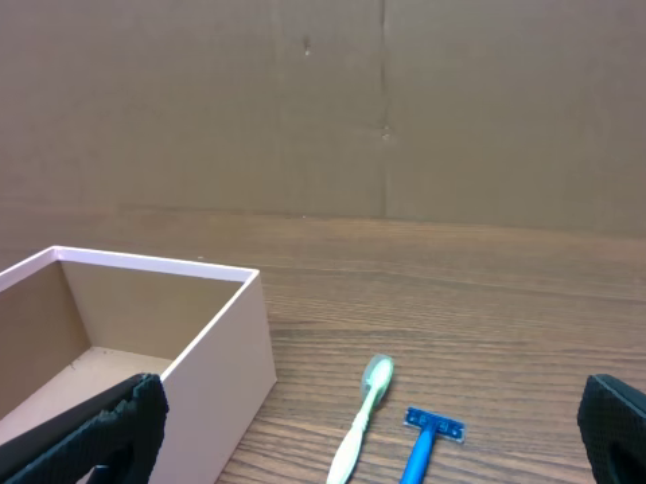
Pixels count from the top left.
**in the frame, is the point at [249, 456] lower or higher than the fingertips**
The point at [249, 456] is lower in the frame.

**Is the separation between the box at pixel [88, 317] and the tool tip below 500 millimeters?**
Yes.

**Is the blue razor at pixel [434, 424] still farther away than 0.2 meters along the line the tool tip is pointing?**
No.

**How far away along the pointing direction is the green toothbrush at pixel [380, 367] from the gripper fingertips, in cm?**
19.4 centimeters along the approach axis.

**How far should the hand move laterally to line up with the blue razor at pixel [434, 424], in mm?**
Best guess: 46 millimeters to the right.

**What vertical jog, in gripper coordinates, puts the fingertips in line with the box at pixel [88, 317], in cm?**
The up/down offset of the box at pixel [88, 317] from the tool axis, in gripper coordinates, is 15.1 centimeters down.

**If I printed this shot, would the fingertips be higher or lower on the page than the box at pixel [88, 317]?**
In the shot, the fingertips appear lower than the box at pixel [88, 317].

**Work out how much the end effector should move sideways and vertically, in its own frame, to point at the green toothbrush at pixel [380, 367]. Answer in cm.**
Move the gripper 1.0 centimeters to the right and 15.8 centimeters down.

